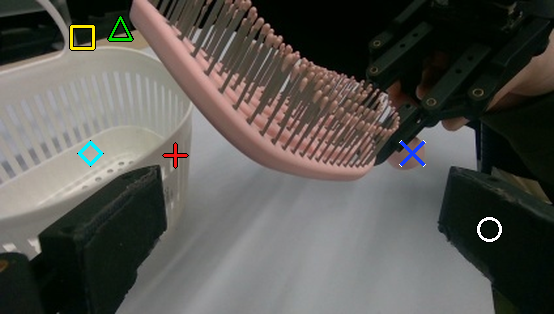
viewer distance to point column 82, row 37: 1748 mm
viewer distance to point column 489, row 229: 69 mm
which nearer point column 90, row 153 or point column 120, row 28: point column 90, row 153
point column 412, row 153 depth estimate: 210 mm
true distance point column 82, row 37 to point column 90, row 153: 1985 mm
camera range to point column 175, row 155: 167 mm
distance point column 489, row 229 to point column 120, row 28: 2358 mm
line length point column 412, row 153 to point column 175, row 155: 166 mm
